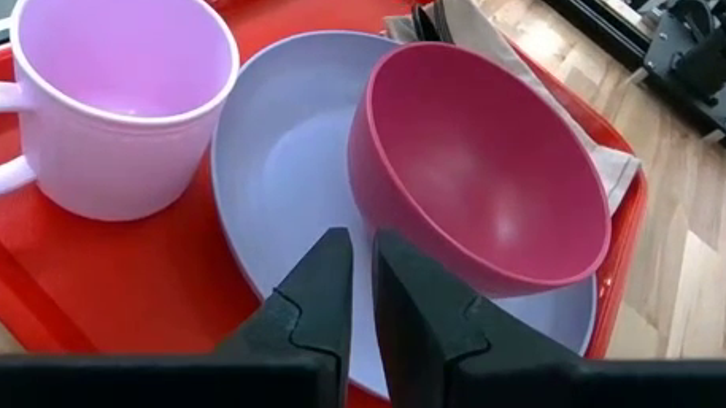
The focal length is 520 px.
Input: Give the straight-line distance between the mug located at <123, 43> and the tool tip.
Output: around 19.1 centimetres
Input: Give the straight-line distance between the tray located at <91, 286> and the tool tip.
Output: around 17.5 centimetres
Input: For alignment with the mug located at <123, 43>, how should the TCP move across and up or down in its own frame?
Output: 10.6 centimetres to the left / 2.7 centimetres up
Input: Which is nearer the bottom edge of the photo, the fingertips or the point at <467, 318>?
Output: the point at <467, 318>
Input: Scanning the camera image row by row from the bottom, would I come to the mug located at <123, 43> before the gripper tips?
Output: no
